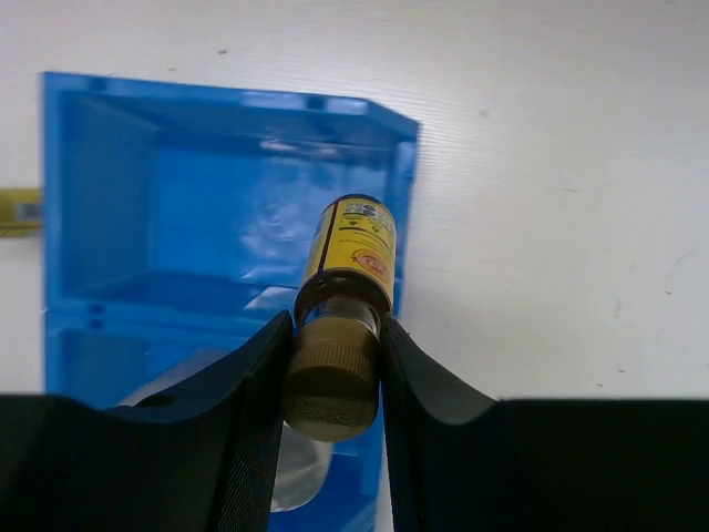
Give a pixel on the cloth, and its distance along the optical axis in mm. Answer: Not in frame
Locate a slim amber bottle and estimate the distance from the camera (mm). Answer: [346, 288], 158 mm
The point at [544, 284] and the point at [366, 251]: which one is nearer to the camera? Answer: The point at [366, 251]
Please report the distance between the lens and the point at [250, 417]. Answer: Approx. 92 mm
